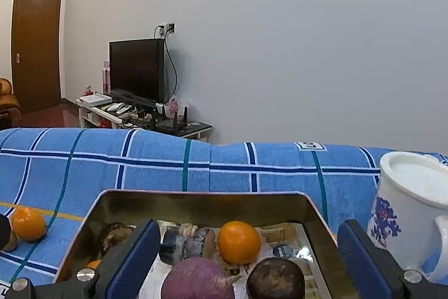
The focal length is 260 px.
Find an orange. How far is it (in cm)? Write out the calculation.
Location: (239, 243)
Opposite edges: (217, 242), (260, 242)
Apparent size = 260 − 217 = 43 px
Actual size ≈ 3.6 cm
Depth = focal length × actual size ÷ apparent size = 260 × 3.6 ÷ 43 = 21.8 cm
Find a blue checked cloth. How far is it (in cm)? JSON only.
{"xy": [55, 170], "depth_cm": 26.2}
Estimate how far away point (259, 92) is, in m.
1.354
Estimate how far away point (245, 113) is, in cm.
144.5
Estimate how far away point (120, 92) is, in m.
1.956
